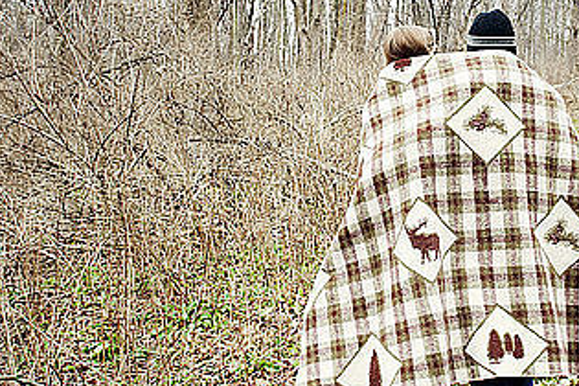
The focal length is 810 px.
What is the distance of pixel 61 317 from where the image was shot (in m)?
5.28

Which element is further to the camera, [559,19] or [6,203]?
[559,19]

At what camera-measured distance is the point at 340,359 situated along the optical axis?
3.22 metres

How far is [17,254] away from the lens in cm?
522

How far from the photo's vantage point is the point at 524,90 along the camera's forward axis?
10.2ft

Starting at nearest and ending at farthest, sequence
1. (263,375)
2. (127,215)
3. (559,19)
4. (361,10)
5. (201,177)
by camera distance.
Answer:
(263,375) → (127,215) → (201,177) → (361,10) → (559,19)

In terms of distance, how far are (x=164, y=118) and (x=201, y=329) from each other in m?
2.33

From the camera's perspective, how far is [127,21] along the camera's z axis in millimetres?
6521

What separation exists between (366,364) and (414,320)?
26cm

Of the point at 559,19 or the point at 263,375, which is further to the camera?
the point at 559,19

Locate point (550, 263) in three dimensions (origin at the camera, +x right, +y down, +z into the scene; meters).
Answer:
(1.02, 0.28, 3.12)

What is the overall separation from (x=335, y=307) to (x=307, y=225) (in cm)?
301

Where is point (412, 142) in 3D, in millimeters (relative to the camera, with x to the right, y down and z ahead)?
(484, -198, 3148)

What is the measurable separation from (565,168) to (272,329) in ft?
8.43

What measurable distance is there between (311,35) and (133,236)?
195 inches

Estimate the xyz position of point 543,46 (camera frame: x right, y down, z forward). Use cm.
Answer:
(1061, -611, 3287)

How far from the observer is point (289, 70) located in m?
9.32

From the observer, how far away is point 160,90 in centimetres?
710

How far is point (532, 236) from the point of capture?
3077 millimetres

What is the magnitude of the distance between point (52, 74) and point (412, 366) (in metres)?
4.22

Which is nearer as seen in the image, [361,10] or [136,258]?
[136,258]

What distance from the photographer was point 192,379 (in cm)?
459

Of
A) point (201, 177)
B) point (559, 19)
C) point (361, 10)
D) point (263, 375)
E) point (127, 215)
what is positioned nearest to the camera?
point (263, 375)
